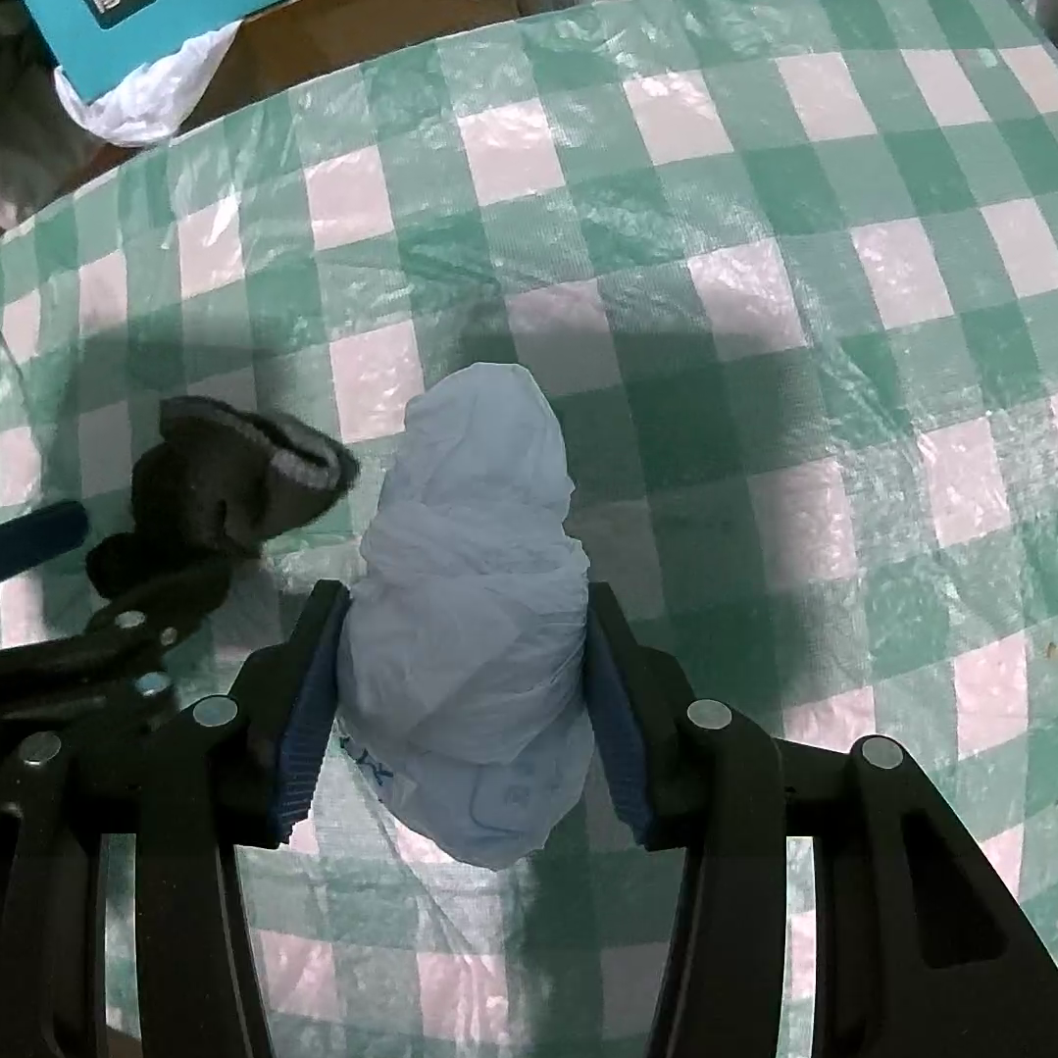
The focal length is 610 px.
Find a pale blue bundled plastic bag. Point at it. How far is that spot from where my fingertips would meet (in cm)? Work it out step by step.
Where the fingertips would meet: at (466, 615), depth ≈ 12.9 cm
Pale blue bundled plastic bag: at (462, 647), depth ≈ 9.4 cm
Ahead = object depth - fingertip depth = 9.4 - 12.9 = -3.5 cm
Right of the fingertips ≈ -0.1 cm
Down from the fingertips ≈ -0.4 cm
Total distance = √(ahead² + right² + down²) = √((-3.5)² + (-0.1)² + (-0.4)²) = 3.5 cm
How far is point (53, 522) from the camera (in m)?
0.178
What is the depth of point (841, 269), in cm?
15.8
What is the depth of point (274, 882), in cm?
16.3
